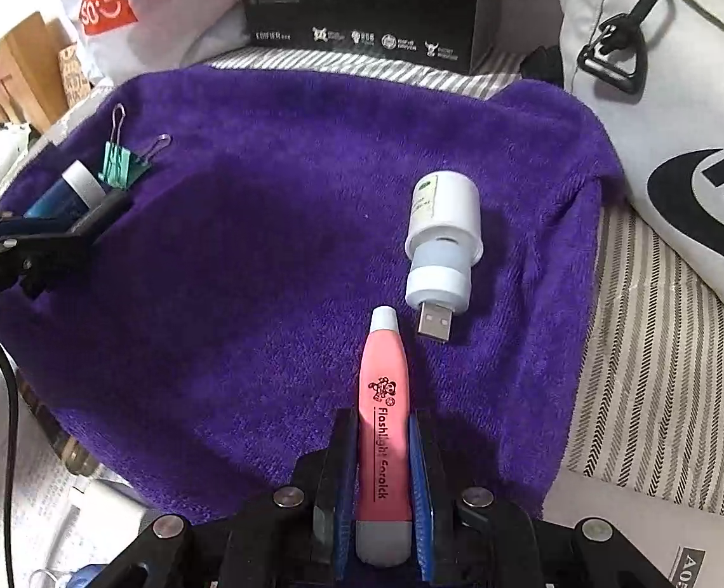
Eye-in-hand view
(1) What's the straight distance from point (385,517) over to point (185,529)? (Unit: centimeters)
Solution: 5.6 cm
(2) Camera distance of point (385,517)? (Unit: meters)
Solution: 0.095 m
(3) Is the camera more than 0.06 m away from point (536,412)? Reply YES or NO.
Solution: YES
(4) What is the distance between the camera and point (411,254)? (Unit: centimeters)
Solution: 15.0 cm
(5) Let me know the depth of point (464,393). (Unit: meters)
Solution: 0.131 m
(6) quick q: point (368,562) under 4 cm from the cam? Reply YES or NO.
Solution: NO
